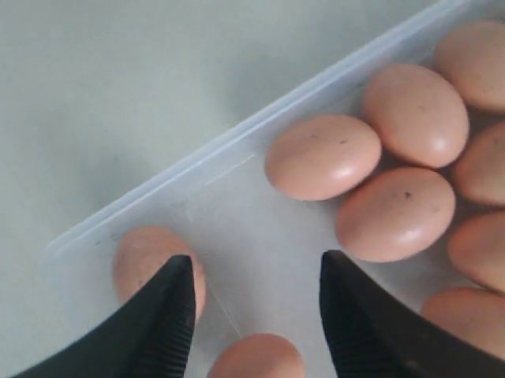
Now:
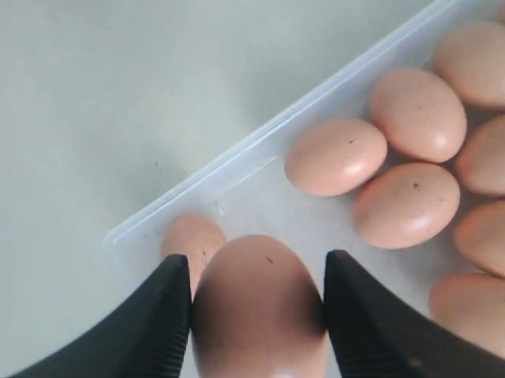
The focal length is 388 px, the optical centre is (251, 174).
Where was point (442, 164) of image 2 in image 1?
[439, 171]
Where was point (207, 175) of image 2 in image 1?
[177, 174]
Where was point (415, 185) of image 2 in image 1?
[409, 192]
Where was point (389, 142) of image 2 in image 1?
[384, 144]
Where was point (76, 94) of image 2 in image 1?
[24, 75]
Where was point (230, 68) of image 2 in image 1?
[205, 54]
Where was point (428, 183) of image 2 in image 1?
[423, 191]
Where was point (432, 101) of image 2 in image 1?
[433, 100]
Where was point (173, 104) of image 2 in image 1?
[139, 92]
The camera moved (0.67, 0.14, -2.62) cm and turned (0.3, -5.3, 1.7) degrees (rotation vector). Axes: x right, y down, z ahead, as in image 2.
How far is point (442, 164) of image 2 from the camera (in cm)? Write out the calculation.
In image 1: (439, 171)
Lens distortion: small
Corrected for the turn = (439, 171) rotated by (-0.3, 5.3, -1.7) degrees = (485, 167)
Parallax in x = 485 - 442 = 43 px
Pixels from centre = 485 - 251 = 234 px
Depth = (focal length · move right - pixels from centre · move ahead) / parallax = (388 · 0.67 - 234 · (-2.62)) / 43 = (259.96 - (-613.08)) / 43 = 873.04 / 43 = 20.3 cm
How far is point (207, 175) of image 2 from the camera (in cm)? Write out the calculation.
In image 1: (177, 174)
Lens distortion: small
Corrected for the turn = (177, 174) rotated by (-0.3, 5.3, -1.7) degrees = (214, 178)
Parallax in x = 214 - 207 = 7 px, too small to triangulate
Depth ≈ 26.4 cm
